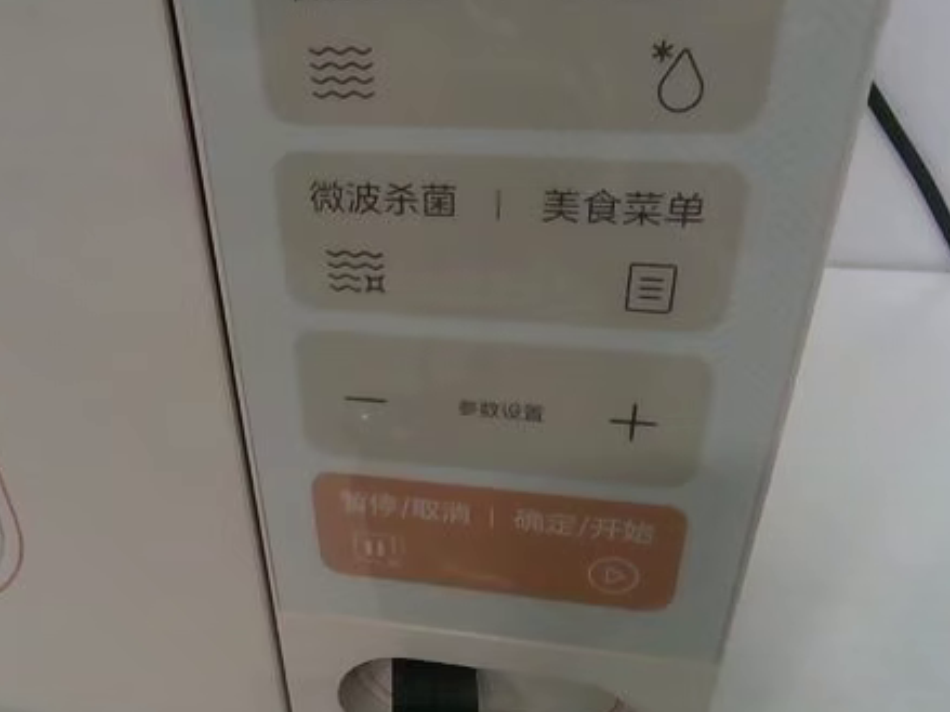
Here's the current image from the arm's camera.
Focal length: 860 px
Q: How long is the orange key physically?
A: 6.0 centimetres.
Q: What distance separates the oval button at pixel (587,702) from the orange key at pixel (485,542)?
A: 4.4 centimetres.
